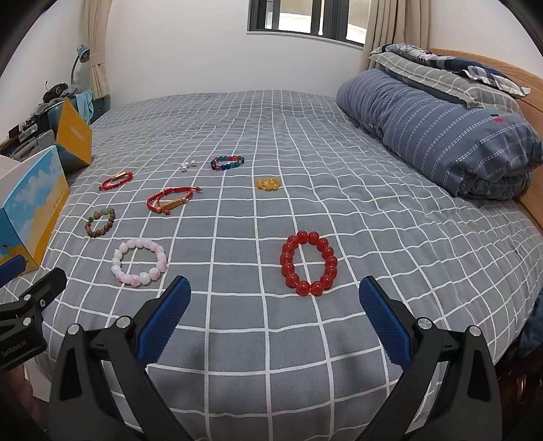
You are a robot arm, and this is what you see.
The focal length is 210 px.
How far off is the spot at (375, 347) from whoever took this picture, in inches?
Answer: 5.5 inches
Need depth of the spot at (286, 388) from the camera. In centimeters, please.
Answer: 11.8 centimeters
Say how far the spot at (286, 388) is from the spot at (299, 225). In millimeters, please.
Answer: 189 millimeters
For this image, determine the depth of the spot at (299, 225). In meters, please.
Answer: 0.264 meters
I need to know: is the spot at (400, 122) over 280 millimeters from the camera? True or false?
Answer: True
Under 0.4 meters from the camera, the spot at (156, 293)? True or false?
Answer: True
